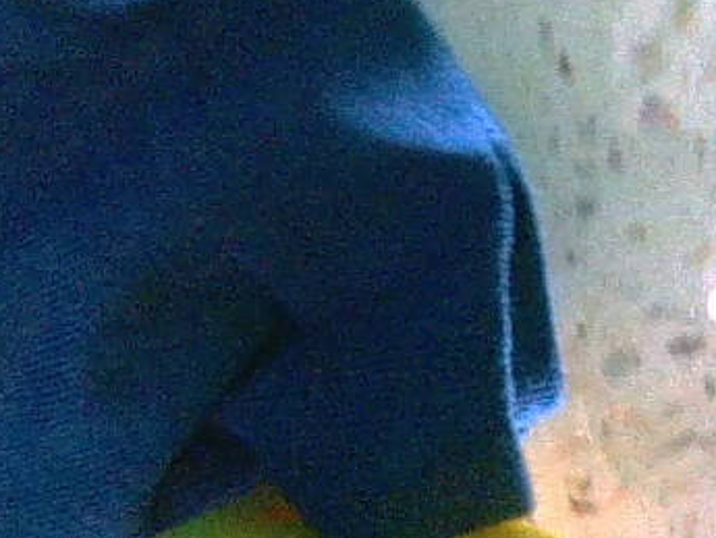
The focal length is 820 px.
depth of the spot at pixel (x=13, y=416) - 3 inches
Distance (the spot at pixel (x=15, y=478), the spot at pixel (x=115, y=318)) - 1 inch
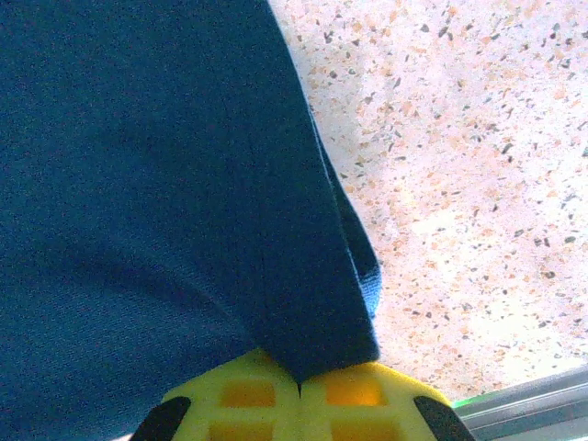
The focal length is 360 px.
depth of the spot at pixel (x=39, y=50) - 5 inches
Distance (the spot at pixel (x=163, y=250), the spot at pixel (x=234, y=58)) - 3 inches
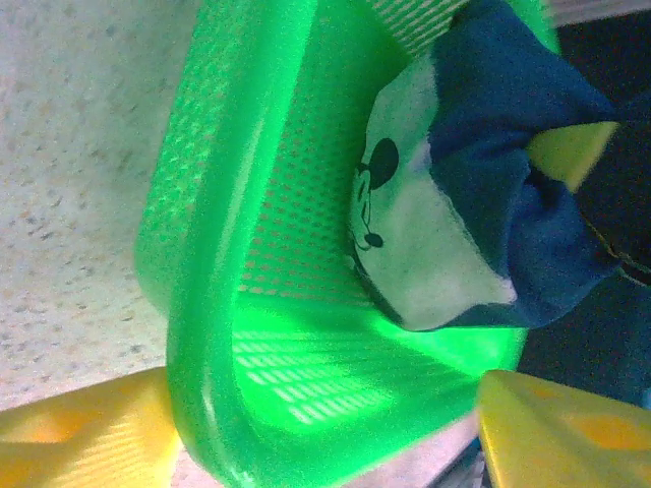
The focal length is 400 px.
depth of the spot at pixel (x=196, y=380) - 3 inches
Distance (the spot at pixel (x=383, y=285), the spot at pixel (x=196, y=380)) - 8 inches
